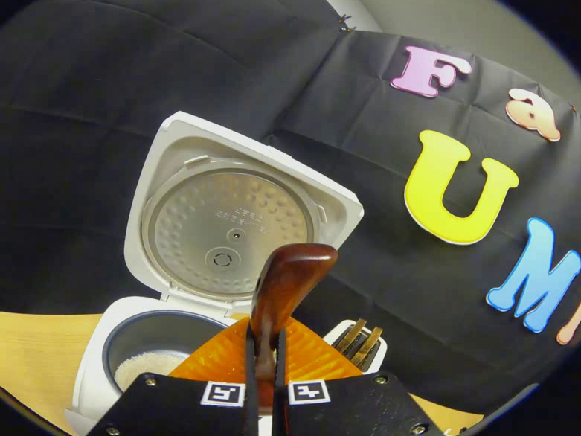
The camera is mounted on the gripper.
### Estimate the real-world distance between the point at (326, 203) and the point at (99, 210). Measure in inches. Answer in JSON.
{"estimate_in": 33.1}

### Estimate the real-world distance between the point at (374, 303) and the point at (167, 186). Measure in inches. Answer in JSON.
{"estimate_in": 27.9}

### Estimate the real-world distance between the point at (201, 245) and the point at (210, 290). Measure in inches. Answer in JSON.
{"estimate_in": 3.1}

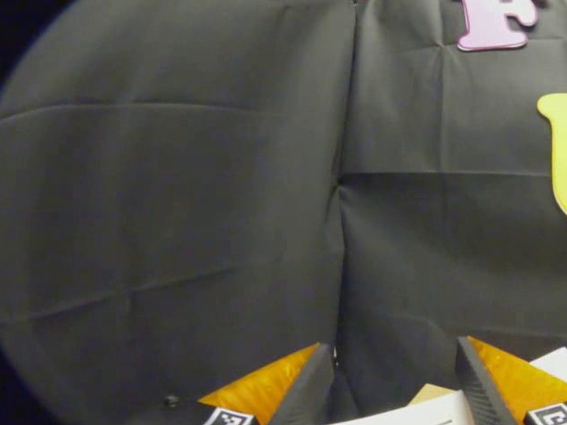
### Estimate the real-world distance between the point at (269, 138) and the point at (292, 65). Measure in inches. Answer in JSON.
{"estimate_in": 10.3}

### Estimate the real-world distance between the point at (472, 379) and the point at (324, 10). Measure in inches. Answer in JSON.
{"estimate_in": 43.2}

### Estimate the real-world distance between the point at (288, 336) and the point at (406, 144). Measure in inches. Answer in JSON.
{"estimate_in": 26.8}

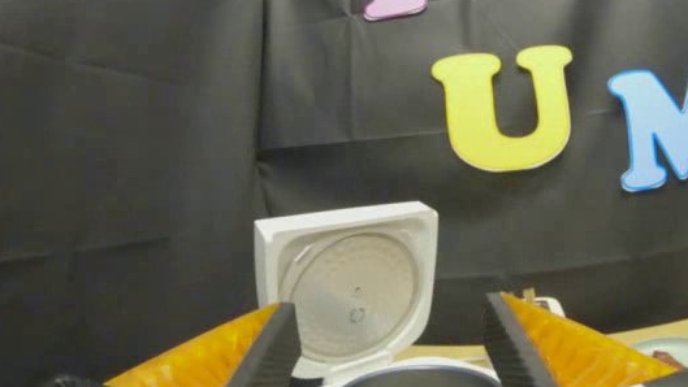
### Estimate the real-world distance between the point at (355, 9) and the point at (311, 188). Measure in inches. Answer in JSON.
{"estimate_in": 24.6}

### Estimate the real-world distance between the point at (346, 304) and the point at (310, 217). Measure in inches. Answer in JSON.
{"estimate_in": 6.3}

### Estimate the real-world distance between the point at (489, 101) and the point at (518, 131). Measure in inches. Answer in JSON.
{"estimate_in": 4.4}

